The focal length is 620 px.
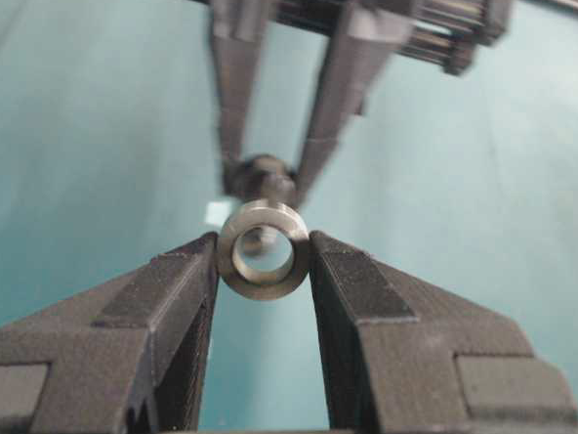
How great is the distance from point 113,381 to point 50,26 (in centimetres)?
38.9

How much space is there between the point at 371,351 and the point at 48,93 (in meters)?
0.35

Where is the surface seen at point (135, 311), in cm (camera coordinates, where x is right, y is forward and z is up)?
(-2.3, 9.1, -1.4)

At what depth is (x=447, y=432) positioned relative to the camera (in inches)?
2.57

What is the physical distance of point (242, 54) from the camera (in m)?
0.22

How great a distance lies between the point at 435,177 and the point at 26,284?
26.0cm

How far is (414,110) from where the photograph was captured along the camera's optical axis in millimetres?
452

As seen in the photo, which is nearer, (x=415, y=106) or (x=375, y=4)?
(x=375, y=4)

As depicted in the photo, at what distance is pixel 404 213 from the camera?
38.7cm

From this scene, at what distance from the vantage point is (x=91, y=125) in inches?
14.47

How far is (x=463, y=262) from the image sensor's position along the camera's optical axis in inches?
14.82

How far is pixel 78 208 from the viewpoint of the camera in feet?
1.08

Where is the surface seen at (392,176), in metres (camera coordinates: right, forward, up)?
(0.067, 0.404, 0.026)

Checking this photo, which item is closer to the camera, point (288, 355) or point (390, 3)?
point (390, 3)

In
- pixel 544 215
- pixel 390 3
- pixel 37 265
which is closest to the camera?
pixel 390 3

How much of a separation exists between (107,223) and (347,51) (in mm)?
172

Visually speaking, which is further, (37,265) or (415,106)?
(415,106)

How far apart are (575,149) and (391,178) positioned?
17.4cm

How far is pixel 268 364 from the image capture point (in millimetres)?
298

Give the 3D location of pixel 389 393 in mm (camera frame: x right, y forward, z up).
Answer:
(11, 70, -20)

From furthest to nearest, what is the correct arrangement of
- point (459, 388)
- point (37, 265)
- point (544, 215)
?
point (544, 215), point (37, 265), point (459, 388)

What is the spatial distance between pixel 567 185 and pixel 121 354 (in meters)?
0.44

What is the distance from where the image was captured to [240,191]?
0.758 ft
